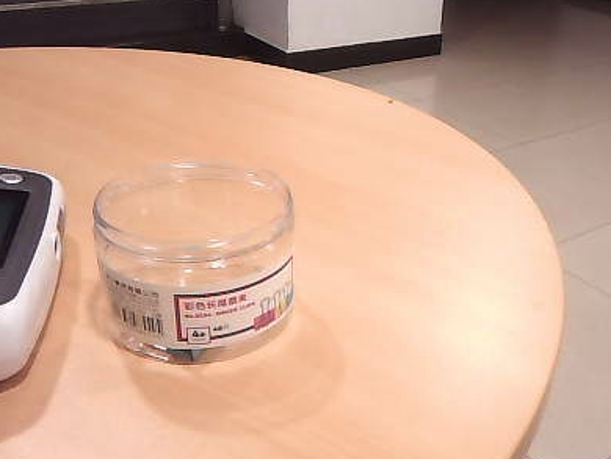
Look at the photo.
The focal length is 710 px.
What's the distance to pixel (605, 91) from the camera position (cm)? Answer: 307.6 cm
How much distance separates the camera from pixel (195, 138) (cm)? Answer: 61.1 cm
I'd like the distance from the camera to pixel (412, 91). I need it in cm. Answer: 305.1 cm
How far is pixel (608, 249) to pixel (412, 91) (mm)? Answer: 1390 mm
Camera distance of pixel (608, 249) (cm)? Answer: 187.8 cm
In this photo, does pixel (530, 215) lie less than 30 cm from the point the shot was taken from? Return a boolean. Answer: False
